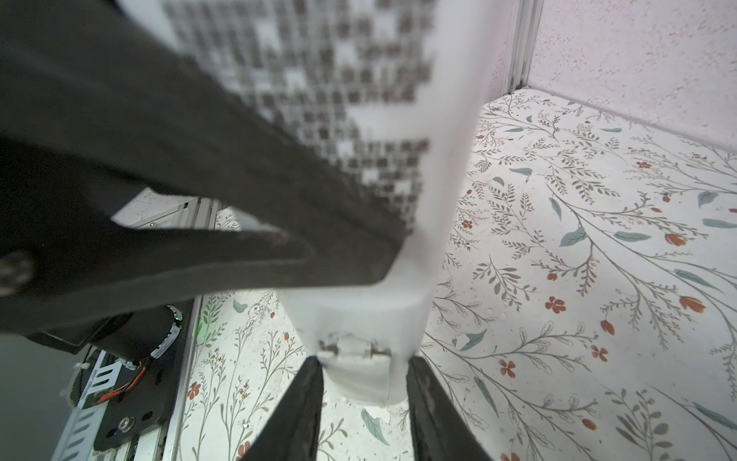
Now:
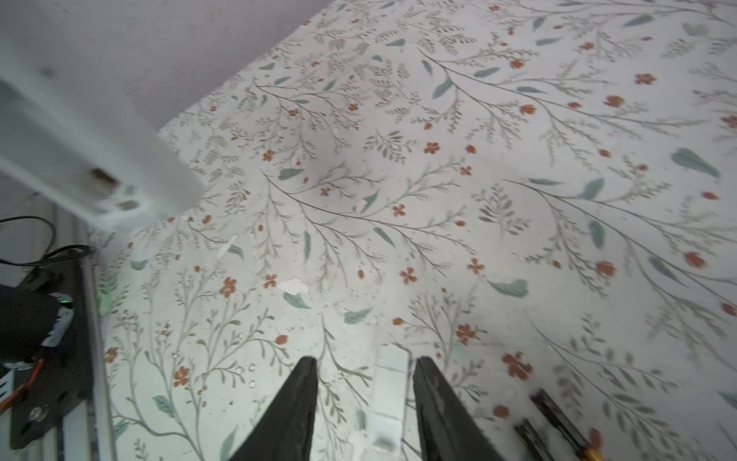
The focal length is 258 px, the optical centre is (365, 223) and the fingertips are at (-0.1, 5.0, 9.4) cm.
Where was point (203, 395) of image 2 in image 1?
out of view
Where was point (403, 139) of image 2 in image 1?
[520, 281]
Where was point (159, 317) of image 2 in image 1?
[241, 372]
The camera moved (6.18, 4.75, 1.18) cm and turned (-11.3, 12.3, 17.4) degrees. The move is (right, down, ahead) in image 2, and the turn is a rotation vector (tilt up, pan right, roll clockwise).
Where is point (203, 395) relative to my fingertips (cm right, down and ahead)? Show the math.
Match in image 1: out of view, so can't triangulate
Depth ≈ 21.4 cm
Right of the camera ≈ -13.5 cm
Down from the camera ≈ 13.4 cm
From the fingertips = (right, down, depth) - fingertips = (-13.5, 13.4, 21.4) - (-0.1, 5.0, 9.4) = (-13.4, 8.4, 12.0) cm
Is that point where the fingertips would close? no
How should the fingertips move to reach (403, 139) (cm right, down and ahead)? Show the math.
Match in image 1: (520, 281)
Lens distortion: small, but non-square pixels can throw off triangulation
Depth ≈ 29.2 cm
Right of the camera ≈ 4.2 cm
Down from the camera ≈ -8.9 cm
From the fingertips = (right, down, depth) - fingertips = (4.2, -8.9, 29.2) - (-0.1, 5.0, 9.4) = (4.3, -13.9, 19.8) cm
Is that point where the fingertips would close? no
